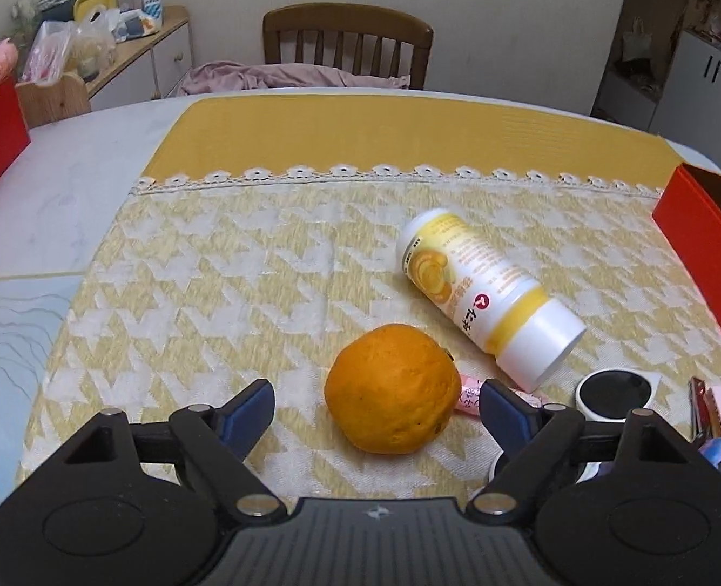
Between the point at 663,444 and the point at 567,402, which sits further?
the point at 567,402

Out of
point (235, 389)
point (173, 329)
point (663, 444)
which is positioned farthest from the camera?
point (173, 329)

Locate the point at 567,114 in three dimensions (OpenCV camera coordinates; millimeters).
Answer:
(282, -245, 462)

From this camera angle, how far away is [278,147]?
13.48 inches

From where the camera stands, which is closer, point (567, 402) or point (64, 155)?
point (567, 402)

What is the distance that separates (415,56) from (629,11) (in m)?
2.565

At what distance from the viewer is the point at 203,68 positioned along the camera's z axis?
0.774 metres

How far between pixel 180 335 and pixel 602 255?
29.8cm

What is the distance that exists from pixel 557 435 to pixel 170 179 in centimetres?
33.2

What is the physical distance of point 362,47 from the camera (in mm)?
908

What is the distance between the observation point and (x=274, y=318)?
21.9cm

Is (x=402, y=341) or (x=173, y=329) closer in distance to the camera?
(x=402, y=341)

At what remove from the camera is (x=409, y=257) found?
21.6cm

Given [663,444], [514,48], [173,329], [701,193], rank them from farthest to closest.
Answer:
[514,48] > [701,193] > [173,329] > [663,444]

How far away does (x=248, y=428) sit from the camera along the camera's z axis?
11.9 centimetres

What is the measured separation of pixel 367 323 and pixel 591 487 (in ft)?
0.549

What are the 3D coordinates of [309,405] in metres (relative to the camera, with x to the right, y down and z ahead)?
(-0.025, 0.053, 0.186)

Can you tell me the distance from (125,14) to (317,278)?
2.893 ft

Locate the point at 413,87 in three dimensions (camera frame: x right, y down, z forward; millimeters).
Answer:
(123, -492, 872)

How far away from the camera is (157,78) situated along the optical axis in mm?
687

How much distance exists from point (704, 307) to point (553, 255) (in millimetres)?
149

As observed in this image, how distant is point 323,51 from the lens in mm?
945

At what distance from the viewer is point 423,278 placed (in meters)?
0.213
